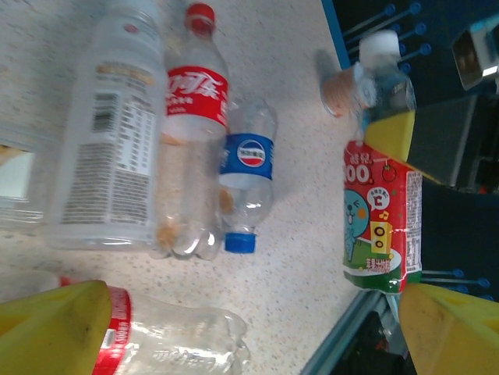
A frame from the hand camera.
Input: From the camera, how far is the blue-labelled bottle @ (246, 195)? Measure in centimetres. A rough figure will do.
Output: 29 centimetres
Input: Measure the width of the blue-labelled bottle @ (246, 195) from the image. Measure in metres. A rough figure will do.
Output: 0.05 metres
